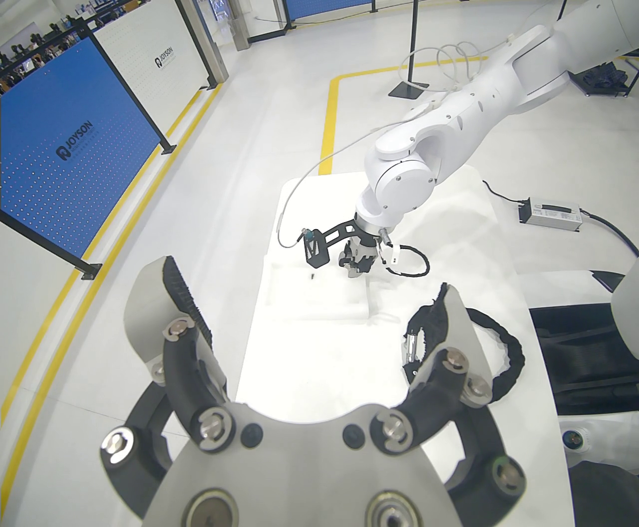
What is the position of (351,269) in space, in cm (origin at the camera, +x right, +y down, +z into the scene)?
(10.1, 0.3, 53.1)

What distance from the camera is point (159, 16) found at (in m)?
2.245

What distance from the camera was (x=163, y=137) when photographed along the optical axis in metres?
2.447

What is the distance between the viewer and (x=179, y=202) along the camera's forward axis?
6.530 ft

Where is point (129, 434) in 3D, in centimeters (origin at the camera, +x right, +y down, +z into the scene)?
(-5.2, 4.9, 6.6)

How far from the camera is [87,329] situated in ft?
4.873

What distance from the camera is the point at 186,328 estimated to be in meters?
0.086

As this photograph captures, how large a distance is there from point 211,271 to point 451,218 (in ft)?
4.373

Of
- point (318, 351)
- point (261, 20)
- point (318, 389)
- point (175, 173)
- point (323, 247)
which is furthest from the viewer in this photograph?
point (261, 20)

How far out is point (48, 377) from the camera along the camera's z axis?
4.440 feet

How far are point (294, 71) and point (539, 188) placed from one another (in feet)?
10.007

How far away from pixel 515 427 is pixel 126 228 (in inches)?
99.16

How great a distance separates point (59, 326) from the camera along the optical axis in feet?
5.112

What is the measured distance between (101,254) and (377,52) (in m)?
3.659

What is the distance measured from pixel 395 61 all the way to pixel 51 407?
13.737 ft

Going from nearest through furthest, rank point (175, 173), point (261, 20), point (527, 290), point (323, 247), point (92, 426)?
1. point (323, 247)
2. point (527, 290)
3. point (92, 426)
4. point (175, 173)
5. point (261, 20)

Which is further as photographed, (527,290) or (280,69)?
(280,69)

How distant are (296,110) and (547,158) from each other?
83.75 inches

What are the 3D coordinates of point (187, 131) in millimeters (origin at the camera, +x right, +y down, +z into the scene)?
(-1364, -1567, 2684)

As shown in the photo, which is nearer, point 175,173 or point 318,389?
point 318,389

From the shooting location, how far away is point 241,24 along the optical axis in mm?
3718

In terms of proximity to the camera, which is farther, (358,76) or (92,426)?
(358,76)

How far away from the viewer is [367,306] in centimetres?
53.5
